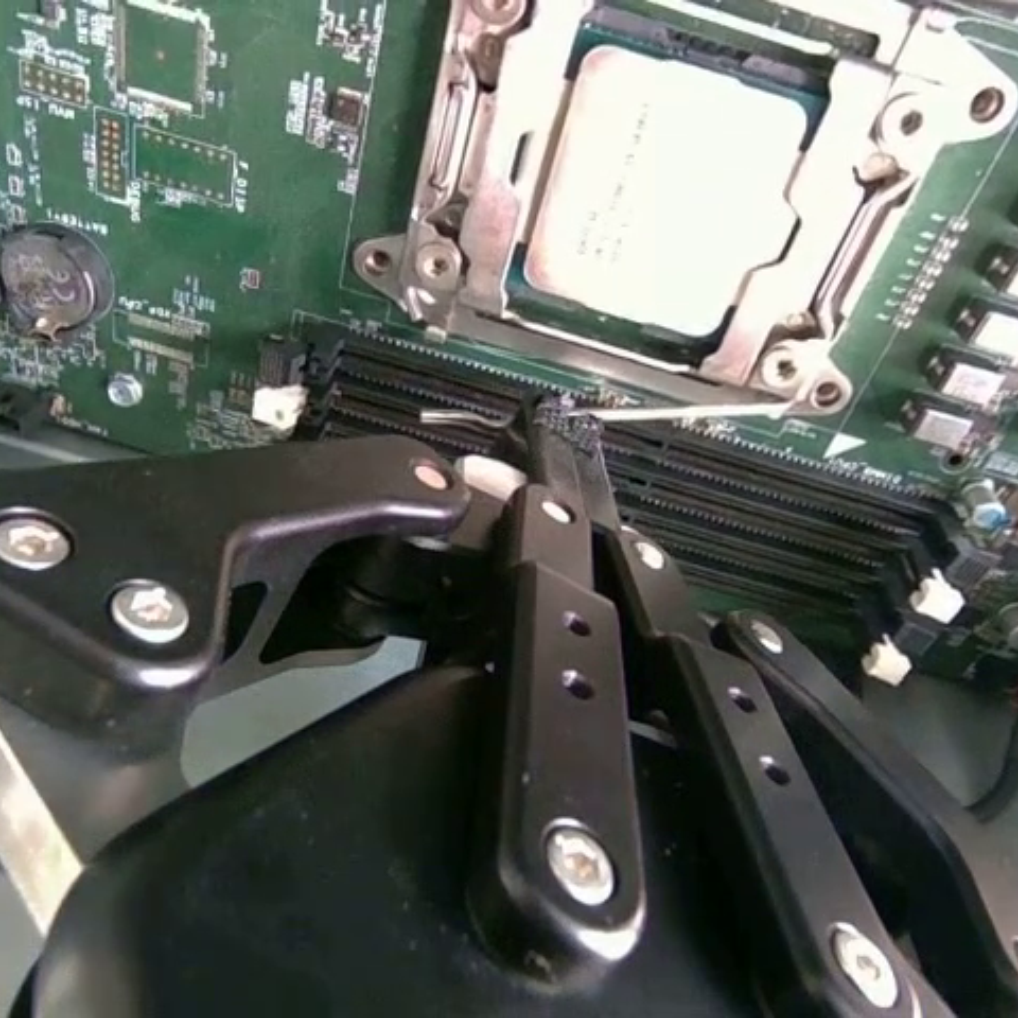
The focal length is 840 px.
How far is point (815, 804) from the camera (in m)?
0.08
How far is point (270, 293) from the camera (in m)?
0.17
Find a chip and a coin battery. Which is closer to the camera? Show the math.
Chip: at (667, 183), depth ≈ 14.3 cm
Coin battery: at (45, 278), depth ≈ 17.2 cm
Comparison: 14.3 < 17.2
Closer: chip
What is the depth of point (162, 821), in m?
0.06
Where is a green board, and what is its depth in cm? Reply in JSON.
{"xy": [232, 191], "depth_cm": 16.3}
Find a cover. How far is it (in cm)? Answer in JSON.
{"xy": [480, 191], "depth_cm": 14.9}
